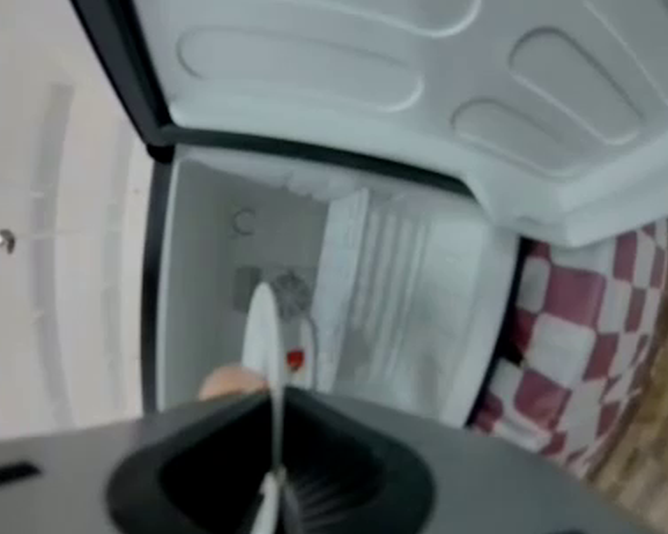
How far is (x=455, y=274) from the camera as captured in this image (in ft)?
1.404

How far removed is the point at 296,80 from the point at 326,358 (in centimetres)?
31.1

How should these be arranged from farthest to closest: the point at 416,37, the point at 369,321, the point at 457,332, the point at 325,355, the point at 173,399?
the point at 369,321, the point at 457,332, the point at 325,355, the point at 173,399, the point at 416,37

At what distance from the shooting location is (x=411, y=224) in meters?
0.504

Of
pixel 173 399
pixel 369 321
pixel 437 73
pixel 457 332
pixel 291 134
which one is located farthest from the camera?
pixel 369 321

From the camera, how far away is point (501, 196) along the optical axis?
0.206 metres

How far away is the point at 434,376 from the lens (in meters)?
0.430

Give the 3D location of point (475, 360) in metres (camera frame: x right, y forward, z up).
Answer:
(0.207, 0.367, -0.133)

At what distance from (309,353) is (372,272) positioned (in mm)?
200

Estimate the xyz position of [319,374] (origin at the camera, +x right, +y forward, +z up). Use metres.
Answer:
(-0.016, 0.351, -0.147)

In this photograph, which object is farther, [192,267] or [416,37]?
[192,267]

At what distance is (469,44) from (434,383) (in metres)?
0.448

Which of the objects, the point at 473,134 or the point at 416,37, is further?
the point at 473,134

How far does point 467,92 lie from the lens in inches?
5.67

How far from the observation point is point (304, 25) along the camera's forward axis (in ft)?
0.345

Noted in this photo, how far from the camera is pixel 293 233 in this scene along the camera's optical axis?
455mm

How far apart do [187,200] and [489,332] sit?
0.416 meters

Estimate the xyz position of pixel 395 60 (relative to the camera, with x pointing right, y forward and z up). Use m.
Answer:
(0.039, 0.127, 0.113)

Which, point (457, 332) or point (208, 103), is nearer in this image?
point (208, 103)

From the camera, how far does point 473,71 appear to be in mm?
128

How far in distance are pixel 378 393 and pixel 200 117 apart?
0.560 metres

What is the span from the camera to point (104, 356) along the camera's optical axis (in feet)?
8.760

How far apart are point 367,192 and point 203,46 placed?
21.2 centimetres
